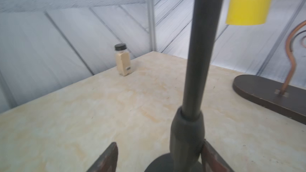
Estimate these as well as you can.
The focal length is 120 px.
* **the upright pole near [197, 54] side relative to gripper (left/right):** right
